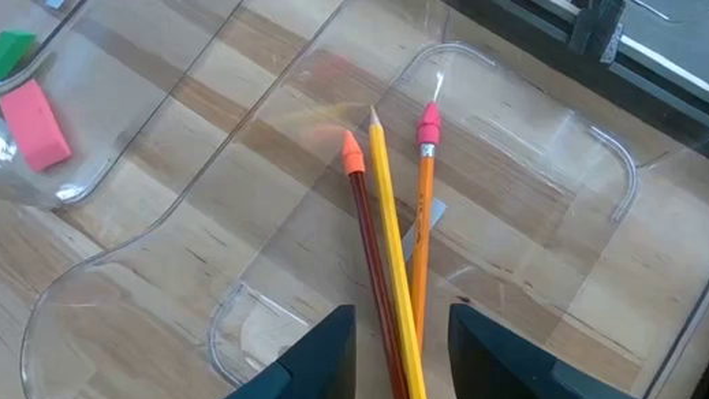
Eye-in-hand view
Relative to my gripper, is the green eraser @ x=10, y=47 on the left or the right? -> left
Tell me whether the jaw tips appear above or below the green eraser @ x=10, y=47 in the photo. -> below
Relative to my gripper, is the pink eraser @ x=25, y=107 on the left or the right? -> left
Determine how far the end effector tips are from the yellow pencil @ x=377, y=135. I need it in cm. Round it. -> 16 cm
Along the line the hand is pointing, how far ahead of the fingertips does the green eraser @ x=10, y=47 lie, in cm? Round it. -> 18 cm
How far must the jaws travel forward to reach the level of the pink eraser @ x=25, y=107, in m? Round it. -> 0.16 m
